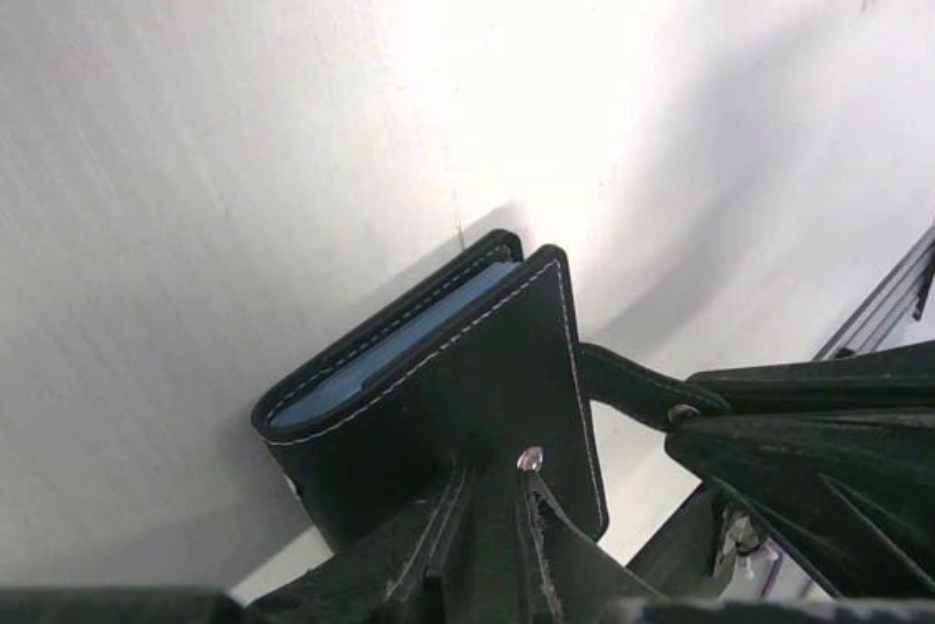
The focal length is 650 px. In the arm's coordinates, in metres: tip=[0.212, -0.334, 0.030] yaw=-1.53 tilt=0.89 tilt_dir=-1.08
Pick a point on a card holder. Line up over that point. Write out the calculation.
Card holder: at (461, 374)
Where the gripper would land: (474, 462)
Gap right in the picture ≈ -0.003 m
Gap up in the picture ≈ 0.025 m
Picture right, in the arm's axes = (cos(yaw), sin(yaw)) = (cos(-1.53), sin(-1.53)) = (0.041, -0.999)
Picture up, in the arm's axes = (-sin(yaw), cos(yaw)) = (0.999, 0.041)
Move = gap right × picture right + gap up × picture up = -0.003 × (0.041, -0.999) + 0.025 × (0.999, 0.041) = (0.025, 0.004) m
Target = tip + move = (0.212, -0.334) + (0.025, 0.004) = (0.237, -0.330) m
Distance to move = √(0.025² + 0.004²) = 0.025 m
Lined up before the move (within 0.02 m)? 0.025 ≥ 0.02, so no
